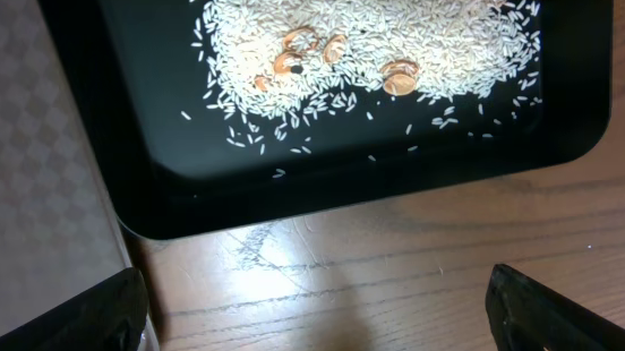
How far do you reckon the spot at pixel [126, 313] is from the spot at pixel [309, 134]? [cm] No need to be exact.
about 16cm
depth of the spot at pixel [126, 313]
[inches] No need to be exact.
about 3in
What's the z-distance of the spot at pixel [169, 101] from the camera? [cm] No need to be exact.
about 22cm
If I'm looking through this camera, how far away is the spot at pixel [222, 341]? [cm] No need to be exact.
about 28cm
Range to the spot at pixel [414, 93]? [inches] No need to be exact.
about 9in
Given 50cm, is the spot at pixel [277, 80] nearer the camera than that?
yes
